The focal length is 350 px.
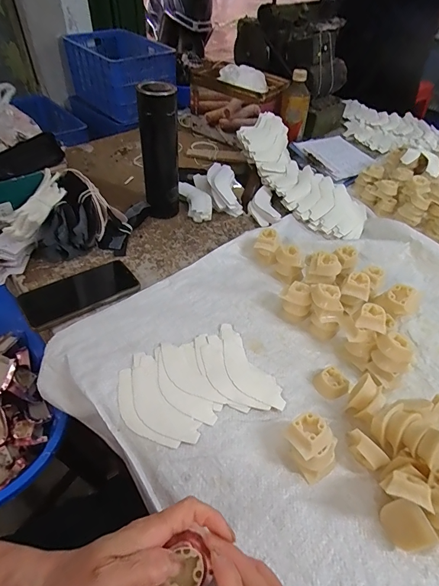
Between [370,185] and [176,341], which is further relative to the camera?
[370,185]

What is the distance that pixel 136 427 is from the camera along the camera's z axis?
390 mm

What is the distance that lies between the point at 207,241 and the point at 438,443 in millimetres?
460

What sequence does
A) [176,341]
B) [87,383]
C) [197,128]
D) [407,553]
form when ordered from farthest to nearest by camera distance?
[197,128] → [176,341] → [87,383] → [407,553]

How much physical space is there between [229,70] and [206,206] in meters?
0.463

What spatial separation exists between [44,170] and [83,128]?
1.569m

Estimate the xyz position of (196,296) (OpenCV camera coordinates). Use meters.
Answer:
(-0.036, 0.005, 0.541)

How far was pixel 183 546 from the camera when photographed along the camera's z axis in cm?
24.2

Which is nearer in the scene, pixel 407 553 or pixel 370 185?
pixel 407 553

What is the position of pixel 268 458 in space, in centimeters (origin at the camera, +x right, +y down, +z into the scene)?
(5.4, 18.1, 37.8)

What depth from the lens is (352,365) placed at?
475 millimetres

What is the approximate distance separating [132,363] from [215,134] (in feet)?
2.408

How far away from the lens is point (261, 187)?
751mm

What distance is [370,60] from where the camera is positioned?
1243mm

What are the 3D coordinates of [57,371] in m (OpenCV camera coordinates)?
(-0.210, 0.101, 0.447)

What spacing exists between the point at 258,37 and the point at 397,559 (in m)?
1.120

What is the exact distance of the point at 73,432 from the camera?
36.07 inches

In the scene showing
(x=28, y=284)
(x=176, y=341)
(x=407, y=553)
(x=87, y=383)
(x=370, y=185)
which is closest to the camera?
(x=407, y=553)

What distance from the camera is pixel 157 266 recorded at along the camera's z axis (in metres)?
0.589

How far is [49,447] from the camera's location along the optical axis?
45.8 cm

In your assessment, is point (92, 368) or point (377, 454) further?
point (92, 368)

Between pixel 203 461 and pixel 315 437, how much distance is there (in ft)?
0.396

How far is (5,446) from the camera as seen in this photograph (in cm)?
51.9
